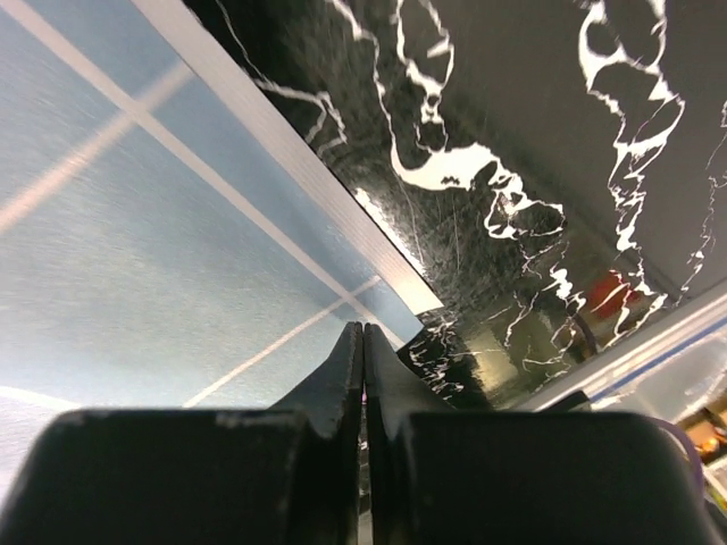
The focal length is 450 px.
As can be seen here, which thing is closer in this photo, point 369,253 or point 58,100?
point 58,100

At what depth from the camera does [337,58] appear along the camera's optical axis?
90 mm

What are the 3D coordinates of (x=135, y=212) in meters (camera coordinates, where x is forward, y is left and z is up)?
(0.096, 0.050, 0.014)

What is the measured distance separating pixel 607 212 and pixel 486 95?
0.303 feet

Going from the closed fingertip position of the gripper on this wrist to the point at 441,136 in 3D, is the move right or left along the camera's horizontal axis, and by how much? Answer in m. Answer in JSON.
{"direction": "right", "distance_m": 0.021}

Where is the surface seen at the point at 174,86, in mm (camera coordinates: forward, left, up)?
(81, 36, 35)

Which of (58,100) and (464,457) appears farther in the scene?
(58,100)

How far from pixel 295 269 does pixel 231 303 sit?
0.069 ft

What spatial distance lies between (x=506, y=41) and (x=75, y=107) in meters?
0.09

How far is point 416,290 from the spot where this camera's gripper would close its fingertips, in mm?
26

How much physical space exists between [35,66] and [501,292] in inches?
6.44

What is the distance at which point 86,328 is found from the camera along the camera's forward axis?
11.2 centimetres

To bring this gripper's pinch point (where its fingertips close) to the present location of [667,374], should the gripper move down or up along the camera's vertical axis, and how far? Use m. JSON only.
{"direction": "down", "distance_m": 0.074}

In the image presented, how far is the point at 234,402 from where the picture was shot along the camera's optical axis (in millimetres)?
166

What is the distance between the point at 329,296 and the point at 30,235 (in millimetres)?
79

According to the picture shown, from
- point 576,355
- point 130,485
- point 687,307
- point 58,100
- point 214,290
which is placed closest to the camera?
point 130,485

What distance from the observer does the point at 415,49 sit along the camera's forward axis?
0.310 feet

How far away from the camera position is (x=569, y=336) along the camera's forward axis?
254 millimetres

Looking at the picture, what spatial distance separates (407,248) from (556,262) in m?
0.08

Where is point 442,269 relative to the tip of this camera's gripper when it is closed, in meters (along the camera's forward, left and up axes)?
(0.008, -0.028, 0.022)

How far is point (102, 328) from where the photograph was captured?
0.376 ft

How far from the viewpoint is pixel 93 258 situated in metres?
0.10

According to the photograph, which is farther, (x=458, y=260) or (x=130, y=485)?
(x=458, y=260)

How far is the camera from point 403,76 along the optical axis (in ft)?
0.32

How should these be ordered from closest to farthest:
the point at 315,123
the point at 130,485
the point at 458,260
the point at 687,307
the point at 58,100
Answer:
1. the point at 130,485
2. the point at 58,100
3. the point at 315,123
4. the point at 458,260
5. the point at 687,307

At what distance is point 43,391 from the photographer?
122 millimetres

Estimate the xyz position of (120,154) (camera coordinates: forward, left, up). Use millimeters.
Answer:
(86, 48, 24)
